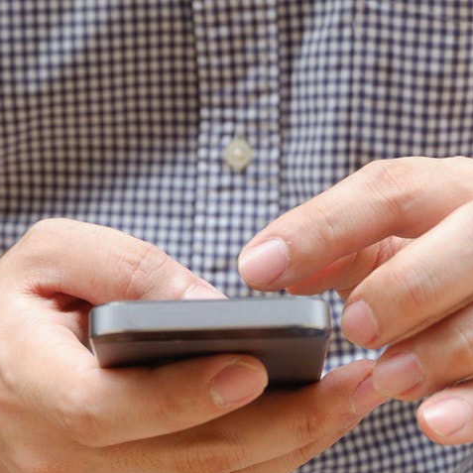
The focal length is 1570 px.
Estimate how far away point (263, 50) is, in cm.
55.0
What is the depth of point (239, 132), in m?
0.56
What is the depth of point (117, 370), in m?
0.42
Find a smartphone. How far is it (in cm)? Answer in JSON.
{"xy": [216, 332], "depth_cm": 38.8}
